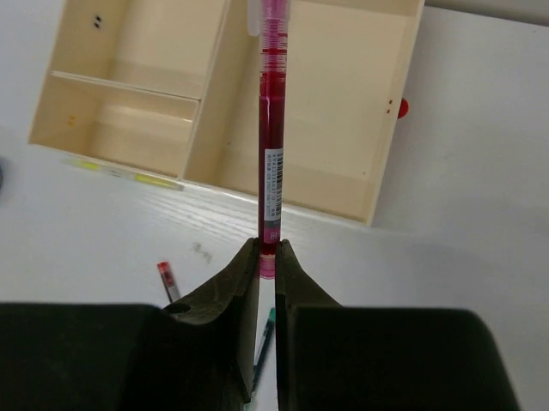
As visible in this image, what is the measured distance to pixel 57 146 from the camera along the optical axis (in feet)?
1.17

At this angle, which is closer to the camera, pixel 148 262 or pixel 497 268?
pixel 497 268

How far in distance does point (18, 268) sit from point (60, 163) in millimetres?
136

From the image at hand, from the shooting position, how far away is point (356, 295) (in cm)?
33.2

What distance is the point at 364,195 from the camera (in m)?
0.33

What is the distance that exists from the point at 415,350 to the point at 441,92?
0.36 m

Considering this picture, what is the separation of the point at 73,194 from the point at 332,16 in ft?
1.17

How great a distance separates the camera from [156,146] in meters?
0.38

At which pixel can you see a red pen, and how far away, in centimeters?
[271,129], 12.1 centimeters

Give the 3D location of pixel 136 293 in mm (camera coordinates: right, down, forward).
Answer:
(-153, 97, 376)

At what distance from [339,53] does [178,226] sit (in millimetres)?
252

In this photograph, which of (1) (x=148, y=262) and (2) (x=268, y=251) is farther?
(1) (x=148, y=262)

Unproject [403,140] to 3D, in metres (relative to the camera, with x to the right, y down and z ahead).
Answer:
(0.129, -0.065, 0.334)

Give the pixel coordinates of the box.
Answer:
[402, 111]

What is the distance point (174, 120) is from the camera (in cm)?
37.8

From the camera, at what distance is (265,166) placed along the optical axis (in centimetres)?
12.7

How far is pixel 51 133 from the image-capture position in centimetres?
34.6

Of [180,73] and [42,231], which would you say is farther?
[42,231]

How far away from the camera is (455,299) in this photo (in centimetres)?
31.5
